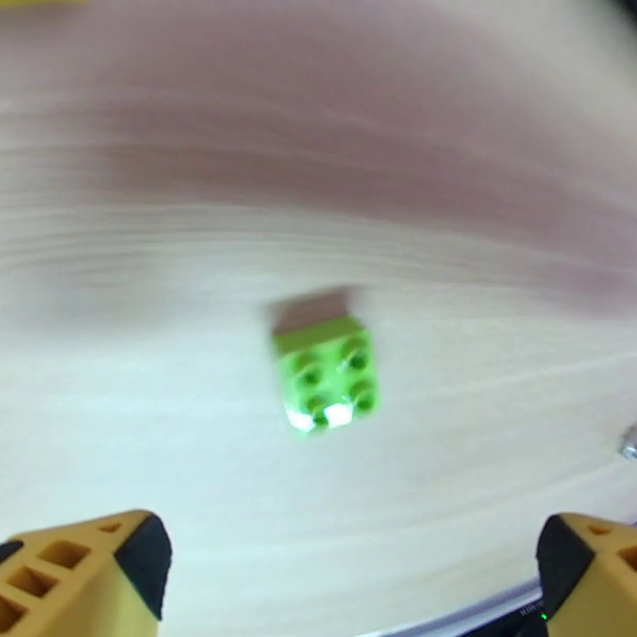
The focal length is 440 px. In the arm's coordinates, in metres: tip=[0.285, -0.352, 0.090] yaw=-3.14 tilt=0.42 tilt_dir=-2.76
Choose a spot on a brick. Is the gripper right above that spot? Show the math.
Brick: at (326, 373)
Going straight down, the gripper lands at: (271, 395)
Gap right in the image: about 0.014 m
Gap up in the image: about 0.015 m
Image right, in the arm's axes = (cos(yaw), sin(yaw)) = (cos(-3.14), sin(-3.14)) = (-1.000, -0.002)
Image up, in the arm's axes = (-sin(yaw), cos(yaw)) = (0.002, -1.000)
Move = gap right * image right + gap up * image up = 0.014 * (-1.000, -0.002) + 0.015 * (0.002, -1.000) = (-0.014, -0.015) m
Target = tip + move = (0.285, -0.352) + (-0.014, -0.015) = (0.271, -0.367) m
Length of the move = sqrt((-0.014)^2 + (-0.015)^2) = 0.021 m
Lined up (within 0.02 m)? 0.021 >= 0.02, so no
